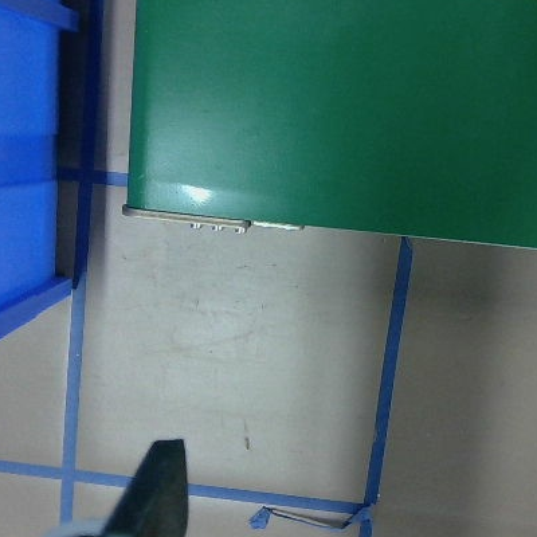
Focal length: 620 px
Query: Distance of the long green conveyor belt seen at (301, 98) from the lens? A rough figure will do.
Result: 38 cm
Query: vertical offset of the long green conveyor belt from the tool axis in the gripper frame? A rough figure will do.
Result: 11 cm up
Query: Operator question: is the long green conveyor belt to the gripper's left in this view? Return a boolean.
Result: true
